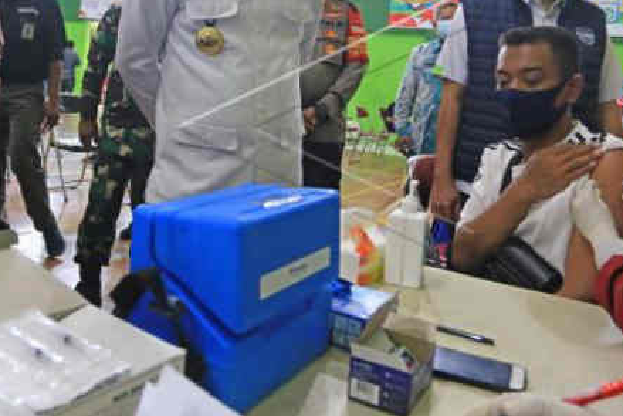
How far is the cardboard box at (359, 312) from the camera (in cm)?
100.4
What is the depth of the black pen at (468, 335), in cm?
110.2
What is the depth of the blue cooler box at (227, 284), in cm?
82.8
